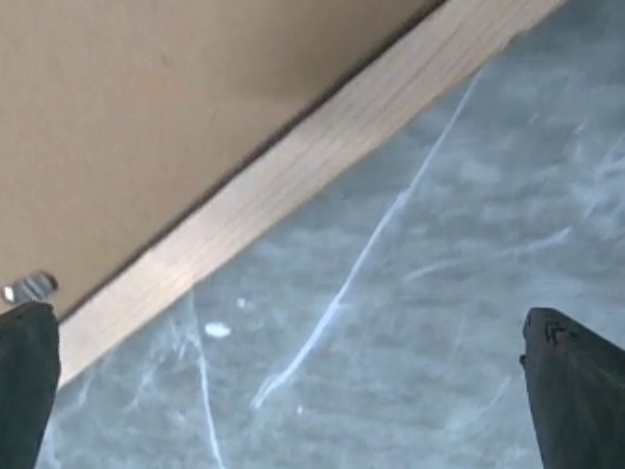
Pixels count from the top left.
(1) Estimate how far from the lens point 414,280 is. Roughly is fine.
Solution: 22 centimeters
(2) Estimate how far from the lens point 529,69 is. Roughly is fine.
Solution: 18 centimeters
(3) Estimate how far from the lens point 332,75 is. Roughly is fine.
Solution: 18 centimeters
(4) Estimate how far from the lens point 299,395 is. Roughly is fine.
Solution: 25 centimeters
